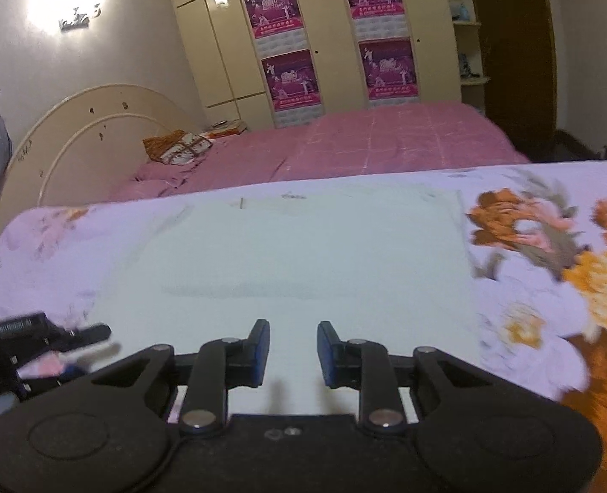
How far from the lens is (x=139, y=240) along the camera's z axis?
1.359 ft

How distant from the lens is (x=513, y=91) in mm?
2172

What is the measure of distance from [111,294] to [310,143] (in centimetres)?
121.9

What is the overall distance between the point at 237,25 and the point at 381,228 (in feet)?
7.855

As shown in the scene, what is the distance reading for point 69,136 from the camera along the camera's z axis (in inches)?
46.49

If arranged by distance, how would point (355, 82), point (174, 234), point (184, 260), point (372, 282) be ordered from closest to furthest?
point (372, 282), point (184, 260), point (174, 234), point (355, 82)

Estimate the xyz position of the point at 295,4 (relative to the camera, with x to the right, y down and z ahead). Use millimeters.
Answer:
(-43, -1735, 1800)

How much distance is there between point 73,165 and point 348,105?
1.892 meters

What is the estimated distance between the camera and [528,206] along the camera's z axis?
28.6 cm

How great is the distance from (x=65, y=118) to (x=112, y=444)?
1.710 metres

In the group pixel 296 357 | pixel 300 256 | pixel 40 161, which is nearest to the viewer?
pixel 296 357

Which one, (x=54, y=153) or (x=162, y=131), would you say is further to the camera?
(x=162, y=131)

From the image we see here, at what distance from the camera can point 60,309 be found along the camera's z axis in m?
0.330

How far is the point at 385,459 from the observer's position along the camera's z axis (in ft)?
0.147

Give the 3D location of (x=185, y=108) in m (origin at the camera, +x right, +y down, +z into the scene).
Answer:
(-0.886, -1.051, 2.151)

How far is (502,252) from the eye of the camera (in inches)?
9.68

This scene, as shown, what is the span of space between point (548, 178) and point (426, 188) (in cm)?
17.7

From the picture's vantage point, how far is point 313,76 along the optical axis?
2140mm

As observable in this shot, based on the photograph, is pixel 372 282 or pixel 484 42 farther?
pixel 484 42

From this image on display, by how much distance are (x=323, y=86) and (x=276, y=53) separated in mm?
441

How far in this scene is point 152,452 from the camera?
42mm

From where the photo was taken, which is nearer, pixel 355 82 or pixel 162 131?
pixel 162 131

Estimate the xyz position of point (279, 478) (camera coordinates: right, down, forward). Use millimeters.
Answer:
(-4, 37, 41)
